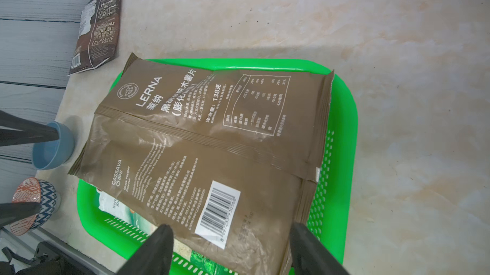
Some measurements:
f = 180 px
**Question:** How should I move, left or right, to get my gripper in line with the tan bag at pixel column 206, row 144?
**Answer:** left

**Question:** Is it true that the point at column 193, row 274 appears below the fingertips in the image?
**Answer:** yes

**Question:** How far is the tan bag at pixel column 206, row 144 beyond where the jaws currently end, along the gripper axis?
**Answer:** 4.2 inches

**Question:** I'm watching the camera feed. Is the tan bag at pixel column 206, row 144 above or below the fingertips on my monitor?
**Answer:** above

